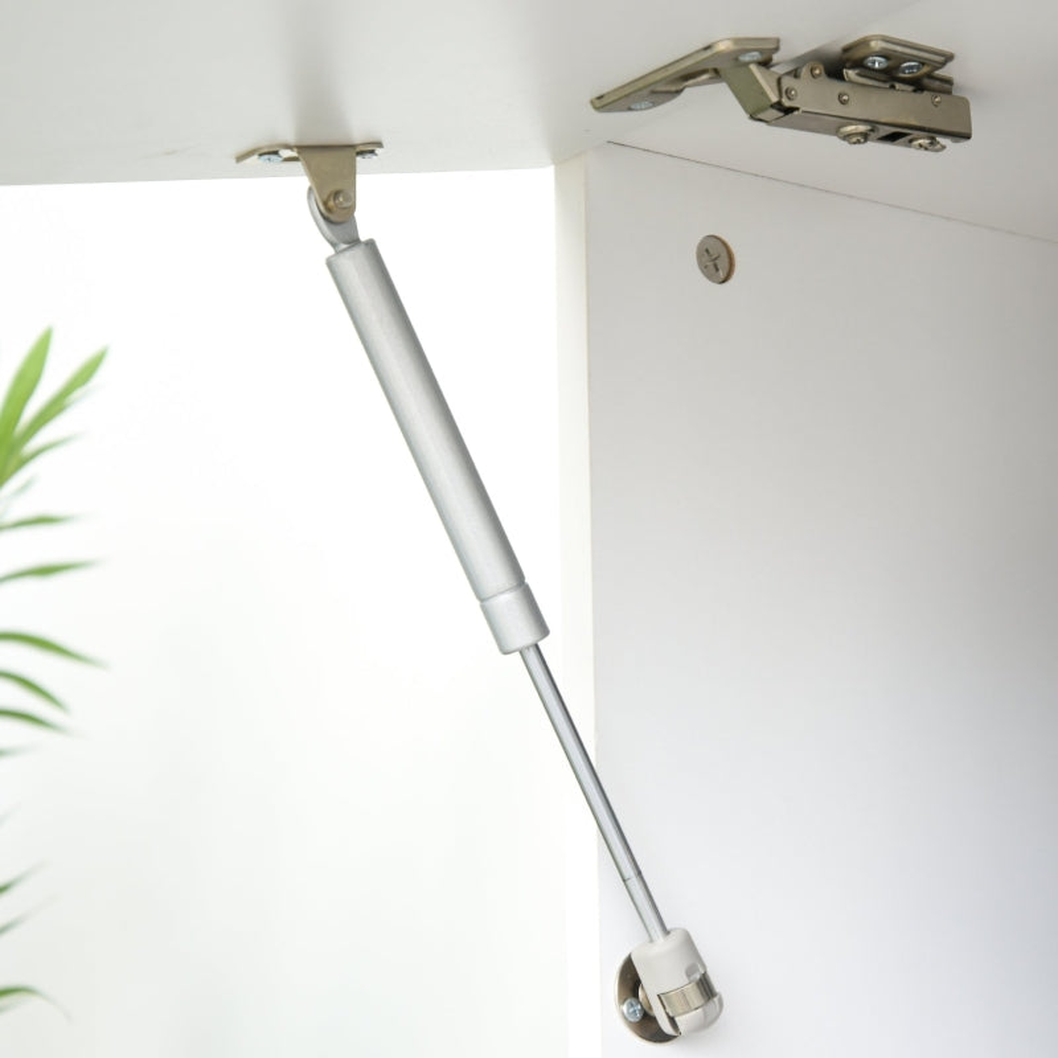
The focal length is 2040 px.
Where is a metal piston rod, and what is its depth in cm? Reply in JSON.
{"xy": [503, 591], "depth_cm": 58.5}
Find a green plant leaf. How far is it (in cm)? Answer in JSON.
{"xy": [60, 400], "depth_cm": 82.5}
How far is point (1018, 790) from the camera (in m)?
0.79
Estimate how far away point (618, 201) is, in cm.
64.6
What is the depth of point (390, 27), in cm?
48.9
